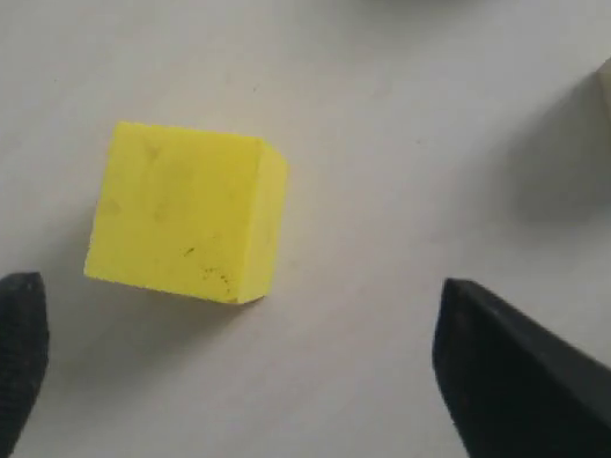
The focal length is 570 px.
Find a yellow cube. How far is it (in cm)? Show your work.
Position in the image: (189, 214)
Edge pixels: (174, 293), (204, 131)
Size in pixels = sqrt((204 - 174)^2 + (293 - 131)^2) = 165 px
Real size: about 5.9 cm
Depth = focal length * real size / size in pixels = 570 * 5.9 / 165 = 20.4 cm
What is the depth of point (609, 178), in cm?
23.0
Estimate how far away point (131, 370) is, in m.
0.260
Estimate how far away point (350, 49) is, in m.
0.264
